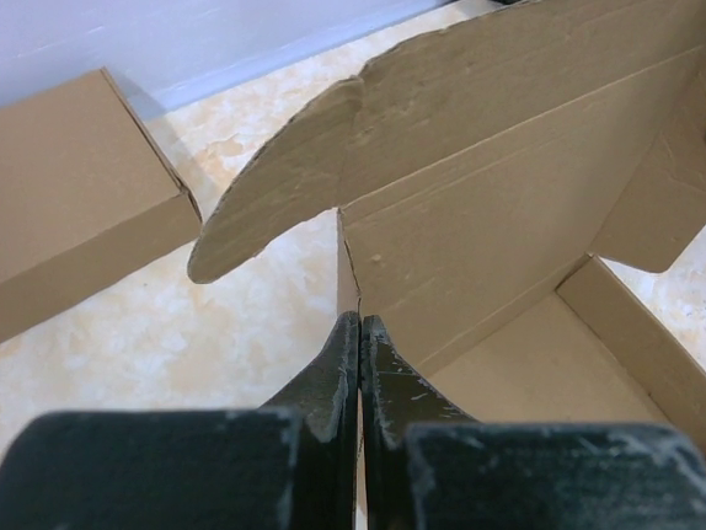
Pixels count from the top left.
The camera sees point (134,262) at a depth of 44cm.
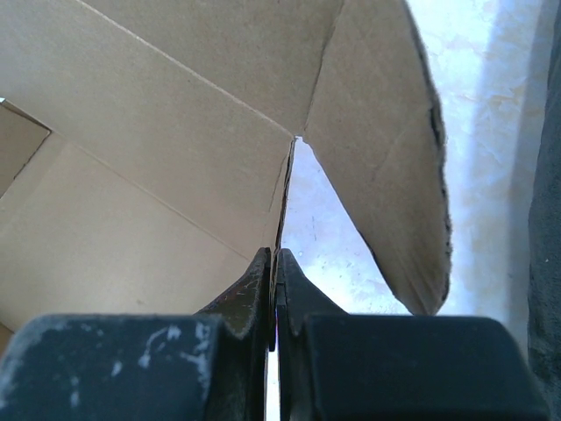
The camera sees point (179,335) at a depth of 3cm.
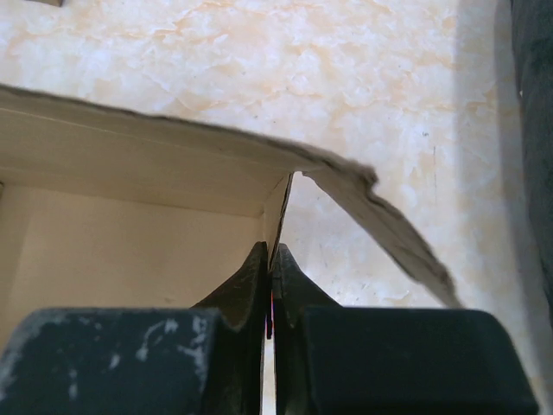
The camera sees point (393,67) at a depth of 37cm.
